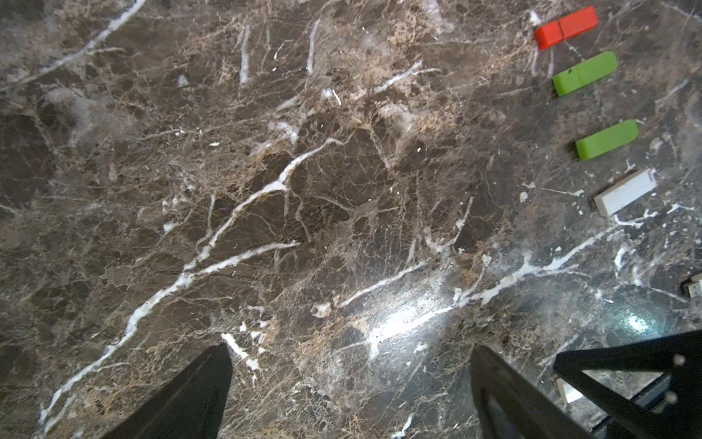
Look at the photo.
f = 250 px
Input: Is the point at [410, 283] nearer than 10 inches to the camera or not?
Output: yes
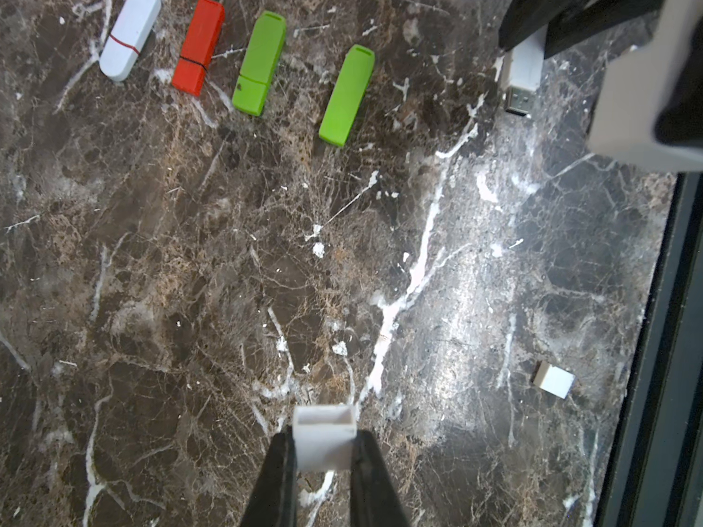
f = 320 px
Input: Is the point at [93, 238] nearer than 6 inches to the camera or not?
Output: no
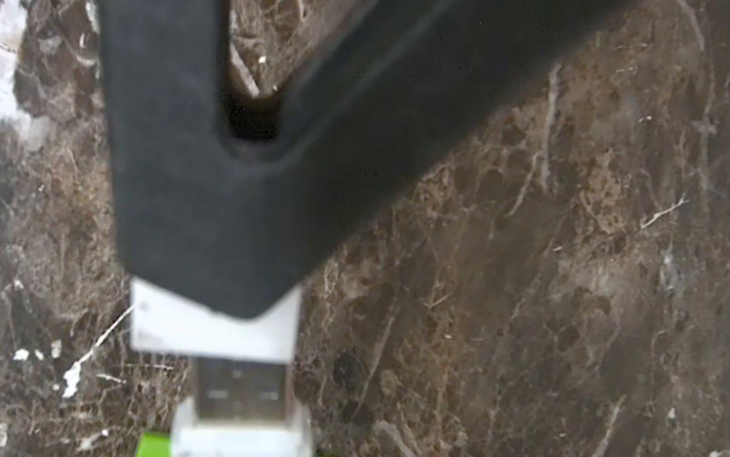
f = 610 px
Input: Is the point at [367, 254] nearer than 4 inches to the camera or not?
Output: no
